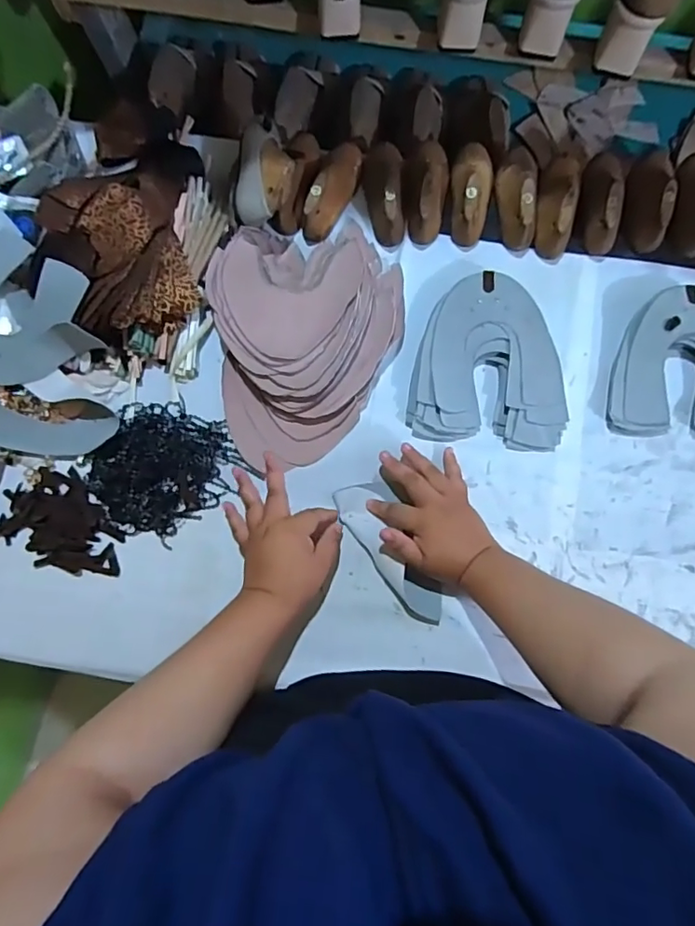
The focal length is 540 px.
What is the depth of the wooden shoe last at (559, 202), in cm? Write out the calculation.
Edges: (563, 155), (551, 261)
Actual size ≈ 13.2 cm
Apparent size = √((563 − 551)² + (261 − 155)²) = 107 px
Depth = focal length × actual size ÷ apparent size = 540 × 13.2 ÷ 107 = 66.6 cm
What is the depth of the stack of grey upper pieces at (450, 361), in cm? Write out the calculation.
Edges: (507, 276), (507, 447)
Actual size ≈ 20.3 cm
Apparent size = 447 − 276 = 171 px
Depth = focal length × actual size ÷ apparent size = 540 × 20.3 ÷ 171 = 64.1 cm
